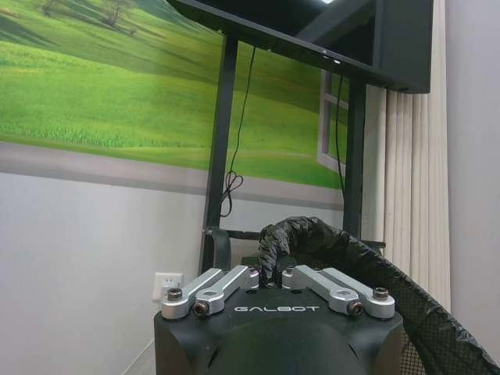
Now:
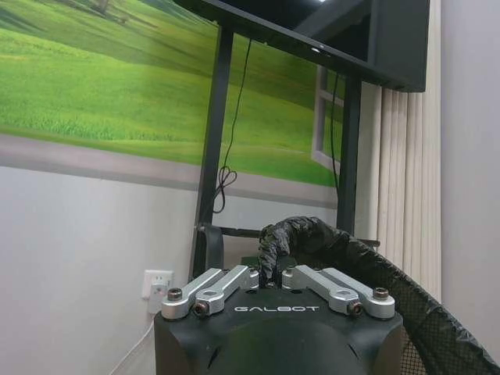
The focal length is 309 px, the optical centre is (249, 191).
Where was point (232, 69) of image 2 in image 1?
[237, 75]
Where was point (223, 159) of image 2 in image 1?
[229, 164]
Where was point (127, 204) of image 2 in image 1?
[138, 209]
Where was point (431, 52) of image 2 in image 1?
[436, 53]
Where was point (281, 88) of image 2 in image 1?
[286, 93]
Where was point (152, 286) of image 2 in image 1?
[162, 288]
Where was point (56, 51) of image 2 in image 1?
[69, 64]
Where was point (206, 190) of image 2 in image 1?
[213, 194]
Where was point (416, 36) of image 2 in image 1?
[419, 38]
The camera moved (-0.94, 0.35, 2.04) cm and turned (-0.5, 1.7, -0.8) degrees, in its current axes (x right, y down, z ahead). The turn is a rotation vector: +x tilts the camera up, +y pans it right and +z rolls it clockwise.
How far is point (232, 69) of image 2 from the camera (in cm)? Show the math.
Same point in image 1: (237, 75)
Lens distortion: small
Corrected for the turn = (237, 75) rotated by (0.5, -1.7, 0.8) degrees = (229, 72)
Disparity in x = 229 - 232 = -3 px, too small to triangulate
Depth by eye: about 107.4 cm
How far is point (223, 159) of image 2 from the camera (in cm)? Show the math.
Same point in image 1: (229, 164)
Lens distortion: small
Corrected for the turn = (229, 164) rotated by (0.5, -1.7, 0.8) degrees = (220, 161)
Disparity in x = 220 - 223 = -3 px, too small to triangulate
Depth by eye: about 104.3 cm
